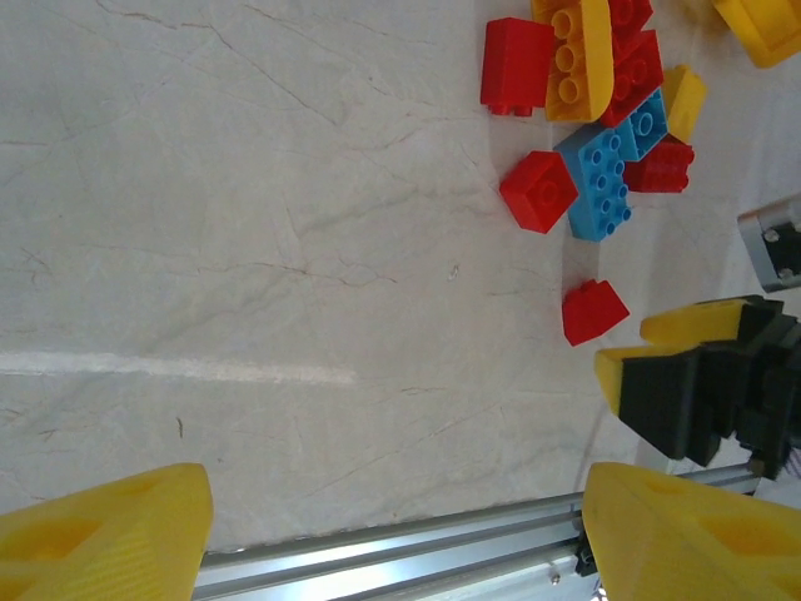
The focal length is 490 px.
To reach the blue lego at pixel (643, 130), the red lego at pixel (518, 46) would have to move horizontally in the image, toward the right.
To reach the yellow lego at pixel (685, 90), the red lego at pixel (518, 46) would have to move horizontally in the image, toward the right.
